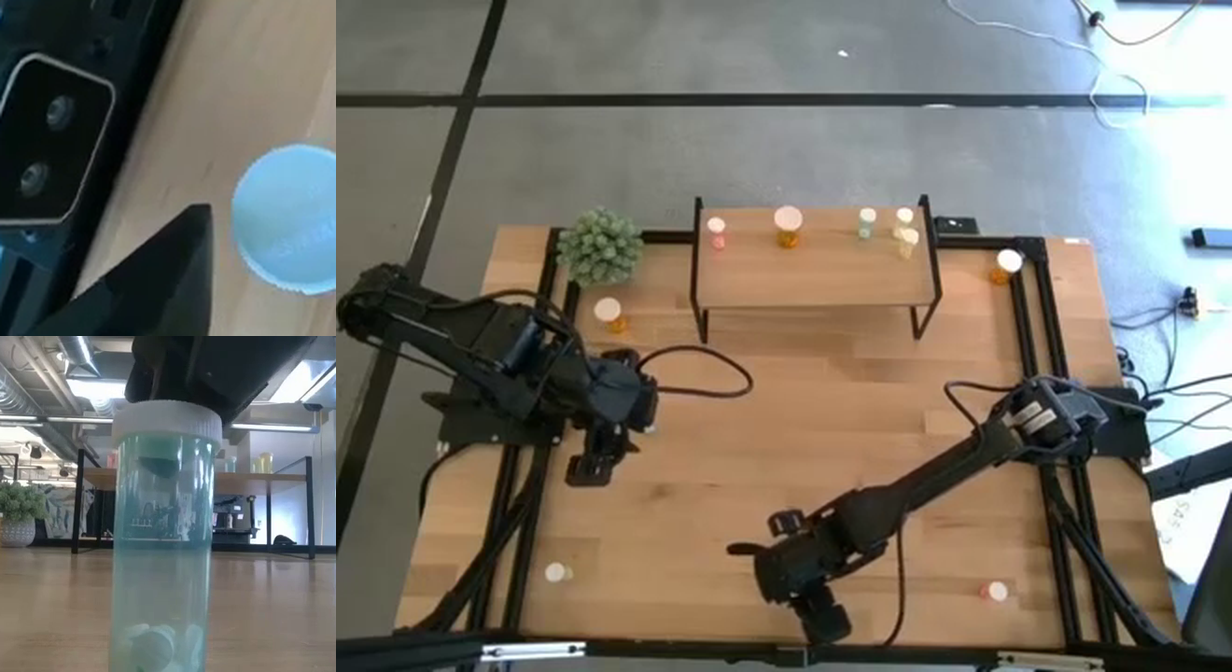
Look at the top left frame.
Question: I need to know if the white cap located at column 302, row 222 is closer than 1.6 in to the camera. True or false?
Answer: false

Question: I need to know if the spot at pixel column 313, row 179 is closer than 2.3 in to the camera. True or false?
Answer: false

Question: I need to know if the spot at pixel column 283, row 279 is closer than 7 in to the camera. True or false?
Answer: true

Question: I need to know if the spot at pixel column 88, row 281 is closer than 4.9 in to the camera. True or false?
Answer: false

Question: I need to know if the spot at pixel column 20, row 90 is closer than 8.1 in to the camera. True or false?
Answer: true

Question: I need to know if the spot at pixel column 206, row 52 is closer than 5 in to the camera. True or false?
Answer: false

